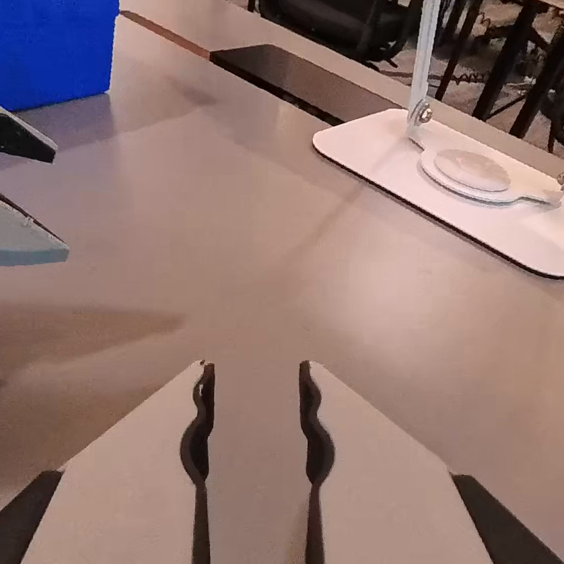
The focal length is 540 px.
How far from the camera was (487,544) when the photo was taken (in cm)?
7.5

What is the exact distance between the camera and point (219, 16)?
2.322 feet

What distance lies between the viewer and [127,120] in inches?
17.22

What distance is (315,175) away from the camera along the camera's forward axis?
43.3cm

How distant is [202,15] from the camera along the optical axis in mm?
693

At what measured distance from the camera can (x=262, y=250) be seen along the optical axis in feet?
1.10
